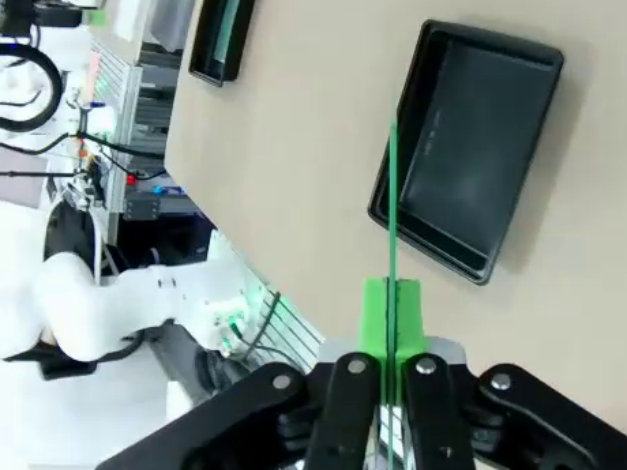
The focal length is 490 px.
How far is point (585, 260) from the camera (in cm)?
33.5
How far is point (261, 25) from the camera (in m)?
0.661
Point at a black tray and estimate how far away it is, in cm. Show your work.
Position in the image: (480, 87)
Edges: (424, 251), (497, 34)
Size in the image = sqrt((497 - 424)**2 + (251 - 34)**2) = 229 px
Physical size ~ 18.8 cm
Depth = focal length * physical size / size in the image = 490 * 18.8 / 229 = 40.2 cm
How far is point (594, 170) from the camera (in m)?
0.333
